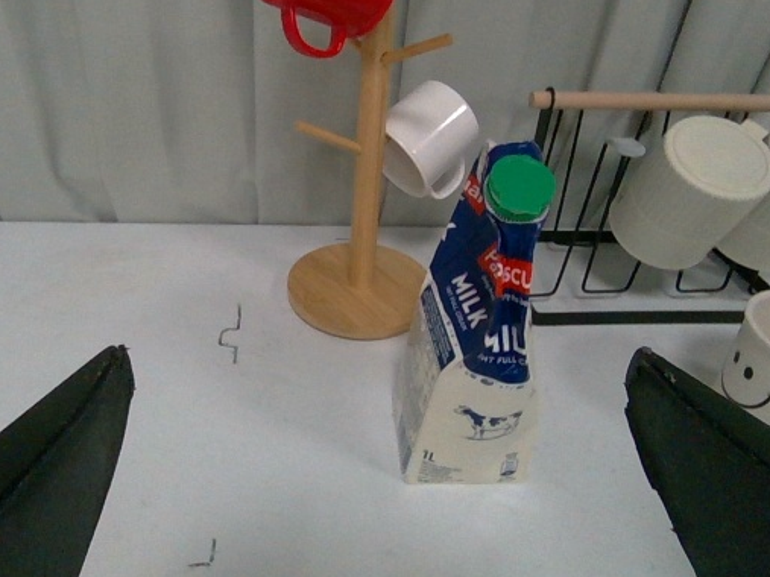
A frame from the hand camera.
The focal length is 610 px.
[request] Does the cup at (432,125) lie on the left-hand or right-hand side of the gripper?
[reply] right
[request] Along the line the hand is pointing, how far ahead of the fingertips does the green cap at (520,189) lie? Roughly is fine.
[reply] 17 cm
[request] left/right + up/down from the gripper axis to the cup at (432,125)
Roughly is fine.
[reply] 8 cm to the right, 10 cm down
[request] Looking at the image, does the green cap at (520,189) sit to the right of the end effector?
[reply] yes
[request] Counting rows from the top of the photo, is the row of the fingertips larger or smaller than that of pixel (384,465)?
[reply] smaller
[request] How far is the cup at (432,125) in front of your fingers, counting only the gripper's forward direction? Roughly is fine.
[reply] 37 cm
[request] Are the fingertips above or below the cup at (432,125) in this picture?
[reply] below
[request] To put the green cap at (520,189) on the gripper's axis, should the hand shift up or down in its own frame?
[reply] down
